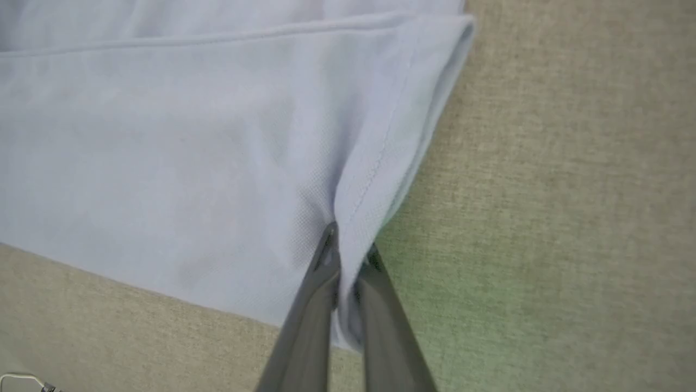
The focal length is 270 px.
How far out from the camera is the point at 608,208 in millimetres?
88

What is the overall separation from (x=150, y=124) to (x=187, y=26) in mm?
48

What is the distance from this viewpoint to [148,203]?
129 mm

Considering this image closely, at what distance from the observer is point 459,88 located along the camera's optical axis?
98 millimetres

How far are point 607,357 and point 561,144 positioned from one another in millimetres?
79

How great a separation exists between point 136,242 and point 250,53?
0.354ft

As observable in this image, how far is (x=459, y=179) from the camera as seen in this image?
9.8cm

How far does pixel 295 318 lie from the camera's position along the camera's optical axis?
62 mm

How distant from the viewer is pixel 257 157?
4.52 inches

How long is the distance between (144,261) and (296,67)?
0.119 metres

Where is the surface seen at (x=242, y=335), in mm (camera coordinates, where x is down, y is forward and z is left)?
(65, 123, 48)

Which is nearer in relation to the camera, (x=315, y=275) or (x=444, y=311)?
(x=315, y=275)

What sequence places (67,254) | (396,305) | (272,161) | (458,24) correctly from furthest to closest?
(67,254) > (272,161) > (458,24) > (396,305)

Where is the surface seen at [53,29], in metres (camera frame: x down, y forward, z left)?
(-0.092, 0.136, 0.162)

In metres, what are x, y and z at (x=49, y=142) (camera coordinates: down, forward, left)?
(-0.029, 0.141, 0.165)

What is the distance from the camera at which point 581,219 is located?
0.090m

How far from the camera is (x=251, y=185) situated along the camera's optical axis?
4.61 inches

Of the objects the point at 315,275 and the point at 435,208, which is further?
the point at 435,208

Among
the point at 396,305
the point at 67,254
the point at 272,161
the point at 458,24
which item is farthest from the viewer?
the point at 67,254

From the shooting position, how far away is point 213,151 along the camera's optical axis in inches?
4.71

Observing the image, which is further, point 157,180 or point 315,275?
point 157,180

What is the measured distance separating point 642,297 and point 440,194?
7.8 centimetres

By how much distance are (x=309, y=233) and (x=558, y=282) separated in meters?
0.092
